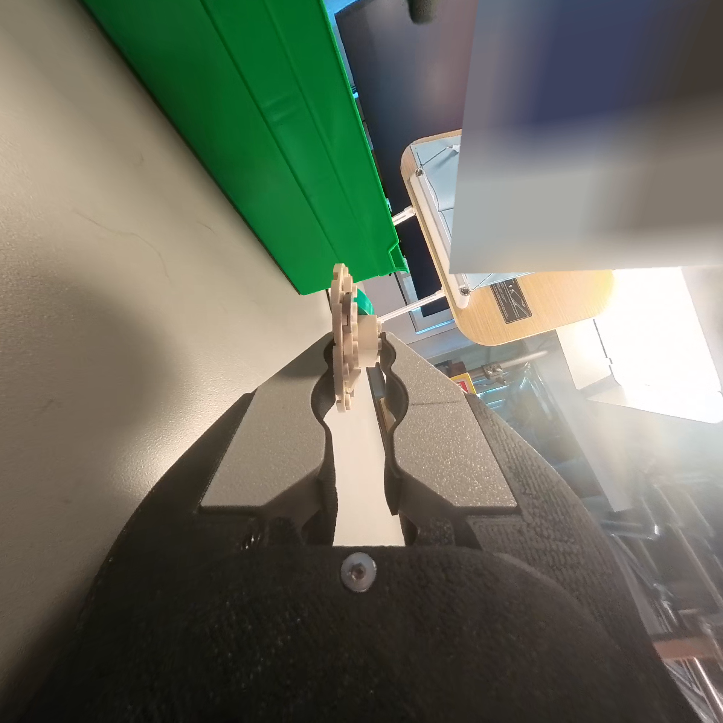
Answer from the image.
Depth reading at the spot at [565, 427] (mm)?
I'd estimate 4797mm.
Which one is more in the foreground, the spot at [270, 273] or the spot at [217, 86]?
Going with the spot at [217, 86].
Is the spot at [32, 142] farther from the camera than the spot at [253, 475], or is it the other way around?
That would be the spot at [32, 142].
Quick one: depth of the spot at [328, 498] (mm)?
Approximately 77mm.
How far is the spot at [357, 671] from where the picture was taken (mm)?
It's about 40mm away.
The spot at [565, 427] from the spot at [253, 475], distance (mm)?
They're about 5824mm apart.
